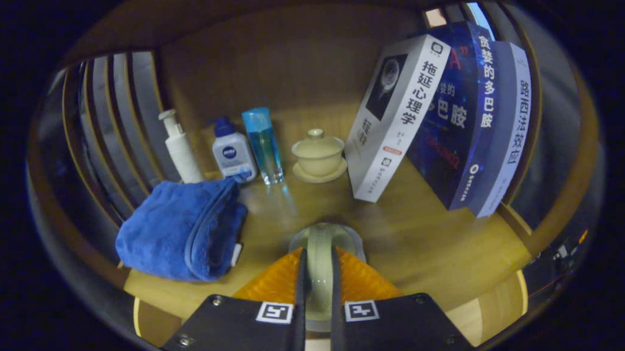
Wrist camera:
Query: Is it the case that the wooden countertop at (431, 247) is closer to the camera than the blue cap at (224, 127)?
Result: Yes
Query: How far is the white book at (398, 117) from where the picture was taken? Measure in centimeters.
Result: Roughly 18.6 centimeters
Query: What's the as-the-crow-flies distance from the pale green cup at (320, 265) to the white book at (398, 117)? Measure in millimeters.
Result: Roughly 176 millimeters
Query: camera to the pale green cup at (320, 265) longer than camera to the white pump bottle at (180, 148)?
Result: No
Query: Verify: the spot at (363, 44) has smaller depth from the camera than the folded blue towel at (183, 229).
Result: No
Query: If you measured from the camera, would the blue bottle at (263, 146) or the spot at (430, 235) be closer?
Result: The spot at (430, 235)
